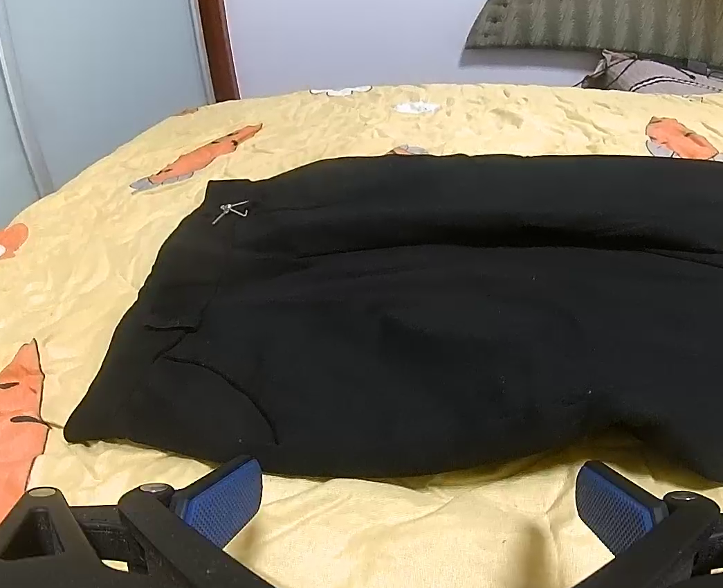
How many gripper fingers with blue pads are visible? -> Two.
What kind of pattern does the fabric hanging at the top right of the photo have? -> It has a striped pattern in muted green tones.
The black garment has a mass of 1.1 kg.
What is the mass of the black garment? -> The black garment has a mass of 1.1 kg.
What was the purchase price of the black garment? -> The photo cannot show that.
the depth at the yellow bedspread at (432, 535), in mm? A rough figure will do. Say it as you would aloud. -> One hundred seventy-two millimetres
